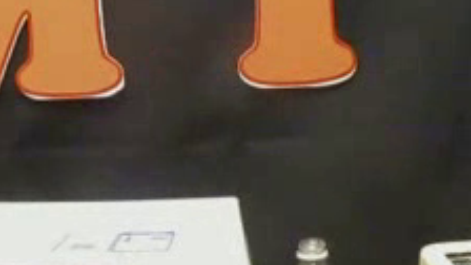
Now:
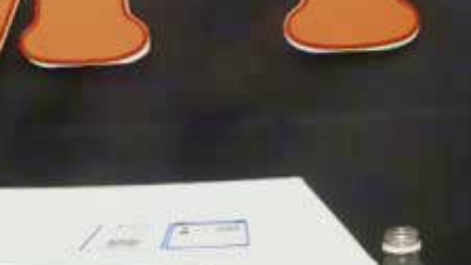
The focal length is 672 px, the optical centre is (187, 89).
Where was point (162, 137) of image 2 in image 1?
[135, 159]
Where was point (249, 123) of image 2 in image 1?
[208, 147]
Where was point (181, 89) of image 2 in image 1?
[151, 119]
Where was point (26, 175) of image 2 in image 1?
[21, 189]
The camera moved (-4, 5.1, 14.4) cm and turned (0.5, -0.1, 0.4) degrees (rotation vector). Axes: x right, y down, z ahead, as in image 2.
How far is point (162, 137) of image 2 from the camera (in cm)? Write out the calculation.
Same point in image 1: (135, 159)
Lens distortion: too large to triangulate
Estimated depth ≈ 73.7 cm
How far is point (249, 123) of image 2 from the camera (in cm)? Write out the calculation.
Same point in image 1: (208, 147)
Lens distortion: too large to triangulate
Estimated depth ≈ 73.2 cm
